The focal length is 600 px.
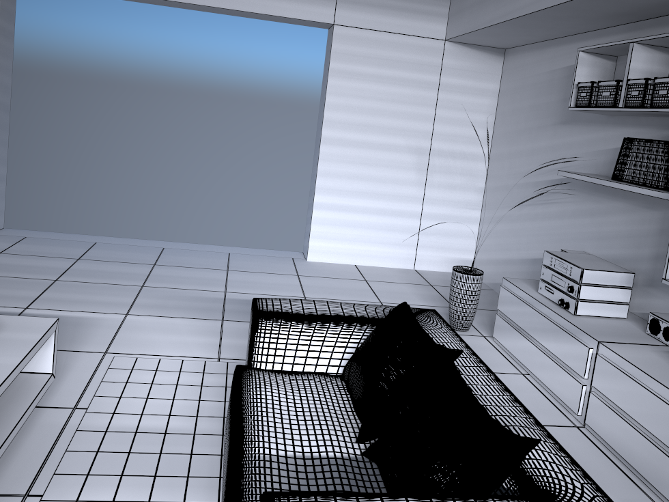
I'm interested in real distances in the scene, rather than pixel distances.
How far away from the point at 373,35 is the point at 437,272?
7.73 ft

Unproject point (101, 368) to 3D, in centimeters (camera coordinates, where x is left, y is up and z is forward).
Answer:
(119, -59, 314)

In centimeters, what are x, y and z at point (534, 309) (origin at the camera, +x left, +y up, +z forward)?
(-120, -35, 367)

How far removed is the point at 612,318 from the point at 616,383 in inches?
27.8

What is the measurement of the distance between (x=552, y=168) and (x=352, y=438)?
10.5 feet

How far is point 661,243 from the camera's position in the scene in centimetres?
344

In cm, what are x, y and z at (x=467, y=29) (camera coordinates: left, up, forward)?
(-113, 187, 492)

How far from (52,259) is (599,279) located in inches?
159

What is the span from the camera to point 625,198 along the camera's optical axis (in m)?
3.76

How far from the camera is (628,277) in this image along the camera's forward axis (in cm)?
343

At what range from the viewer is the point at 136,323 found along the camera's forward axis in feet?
12.4

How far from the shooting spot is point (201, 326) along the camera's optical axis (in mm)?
3852

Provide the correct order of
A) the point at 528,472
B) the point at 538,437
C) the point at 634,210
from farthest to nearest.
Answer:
the point at 634,210 > the point at 538,437 > the point at 528,472

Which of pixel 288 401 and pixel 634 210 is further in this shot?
pixel 634 210

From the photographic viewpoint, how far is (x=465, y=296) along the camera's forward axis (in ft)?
13.8

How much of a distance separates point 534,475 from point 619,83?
2606 mm

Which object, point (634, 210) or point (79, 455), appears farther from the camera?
point (634, 210)

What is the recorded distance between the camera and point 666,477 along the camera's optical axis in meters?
2.55

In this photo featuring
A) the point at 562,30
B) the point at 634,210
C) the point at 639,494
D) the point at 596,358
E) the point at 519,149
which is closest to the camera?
the point at 639,494

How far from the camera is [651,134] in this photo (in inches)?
139

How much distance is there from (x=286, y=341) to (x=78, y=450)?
90 centimetres

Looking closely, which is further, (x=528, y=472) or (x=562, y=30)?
(x=562, y=30)

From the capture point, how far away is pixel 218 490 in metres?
2.31
